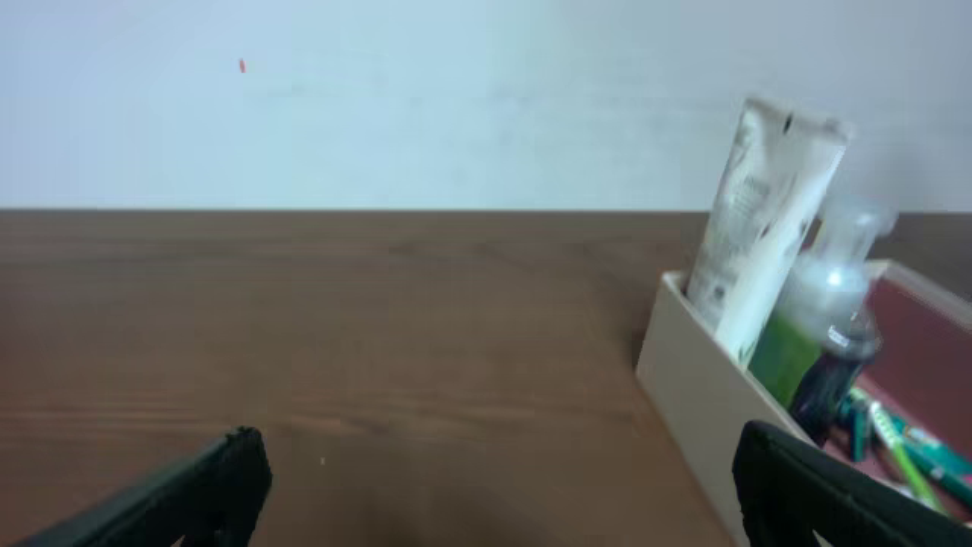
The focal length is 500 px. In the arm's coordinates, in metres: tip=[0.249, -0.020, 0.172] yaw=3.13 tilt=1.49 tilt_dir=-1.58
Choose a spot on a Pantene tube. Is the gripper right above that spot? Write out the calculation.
Pantene tube: pixel (787, 145)
Where the gripper would land: below the image
Error right in the image ~ 0.152 m
Error up in the image ~ 0.188 m
Image right, in the arm's axes = (cos(yaw), sin(yaw)) = (cos(3.13), sin(3.13)) = (-1.000, 0.012)
Image up, in the arm's axes = (-sin(yaw), cos(yaw)) = (-0.012, -1.000)
Move = error right * image right + error up * image up = 0.152 * (-1.000, 0.012) + 0.188 * (-0.012, -1.000) = (-0.154, -0.186) m
New position = tip + move = (0.249, -0.020) + (-0.154, -0.186) = (0.095, -0.206) m
Distance to move = sqrt((-0.154)**2 + (-0.186)**2) = 0.241 m
Lined up (within 0.02 m)? 0.241 >= 0.02, so no
